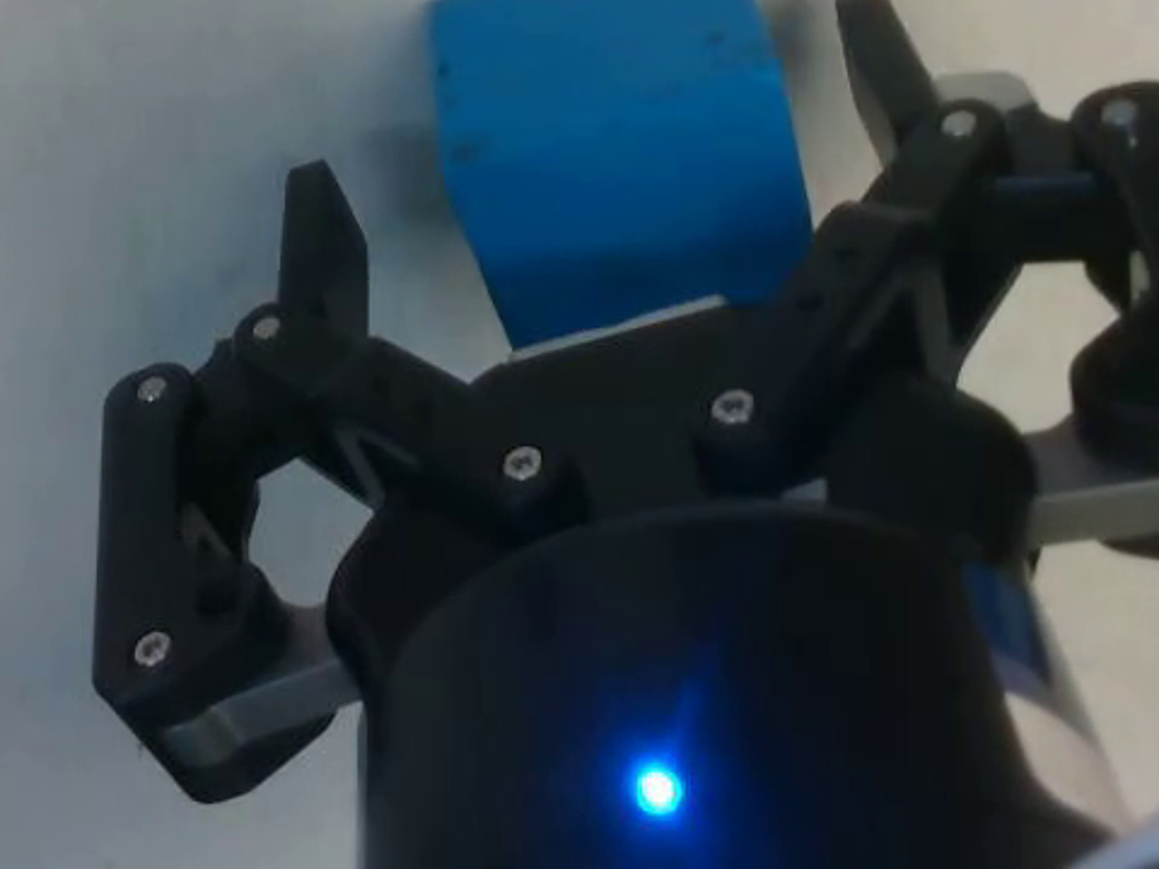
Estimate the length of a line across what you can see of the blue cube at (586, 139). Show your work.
True span ~ 4.9 cm
Edge pixels: (444, 175), (786, 89)
Span in pixels = sqrt((786 - 444)**2 + (175 - 89)**2) = 353 px
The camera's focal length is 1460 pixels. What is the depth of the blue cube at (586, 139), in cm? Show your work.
Distance = focal length * true span / span in pixels = 1460 * 4.9 / 353 = 20.3 cm
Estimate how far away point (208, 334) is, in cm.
29.8
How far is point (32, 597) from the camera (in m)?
0.353
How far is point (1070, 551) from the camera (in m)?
0.347
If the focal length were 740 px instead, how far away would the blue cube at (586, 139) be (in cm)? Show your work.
Distance = focal length * true span / span in pixels = 740 * 4.9 / 353 = 10.3 cm
